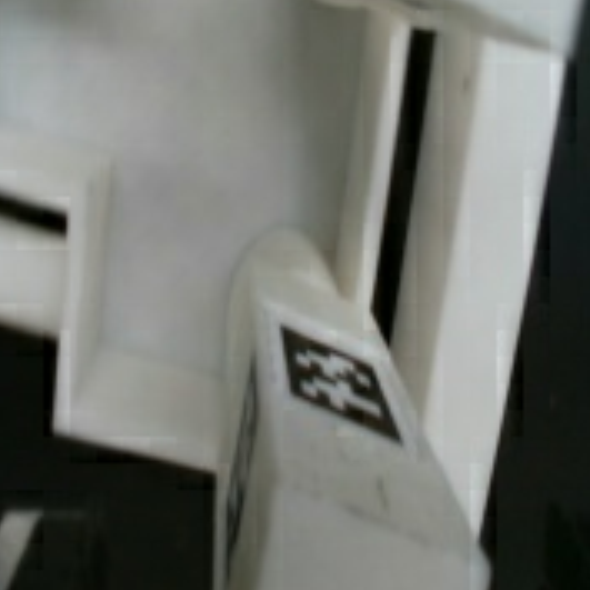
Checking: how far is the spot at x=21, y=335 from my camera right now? 14.7 cm from the camera.
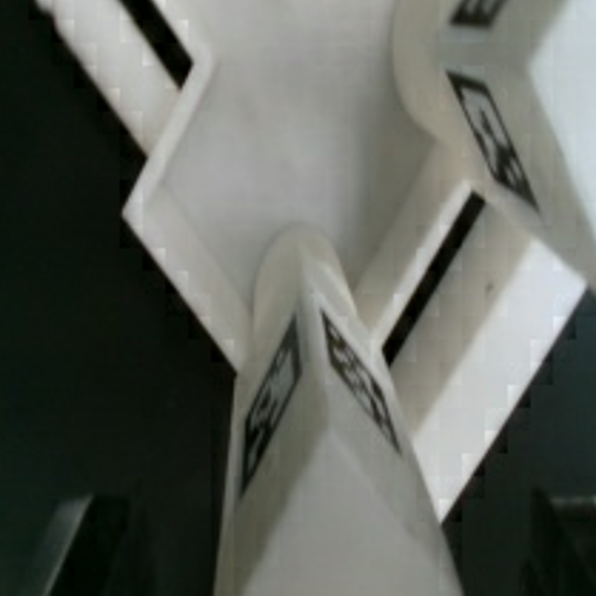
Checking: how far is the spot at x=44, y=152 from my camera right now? 14.6 cm from the camera.
